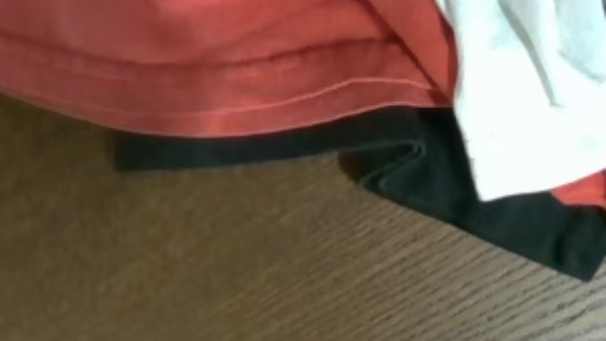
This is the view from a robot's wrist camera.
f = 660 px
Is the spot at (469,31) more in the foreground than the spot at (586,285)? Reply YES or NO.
YES.
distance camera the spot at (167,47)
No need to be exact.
199 millimeters.
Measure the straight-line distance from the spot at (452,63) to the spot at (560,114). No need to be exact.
33 millimeters.
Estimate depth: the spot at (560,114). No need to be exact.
183 millimeters.
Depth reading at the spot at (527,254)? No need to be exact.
204 millimeters.
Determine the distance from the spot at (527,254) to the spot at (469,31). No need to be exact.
73 millimeters.
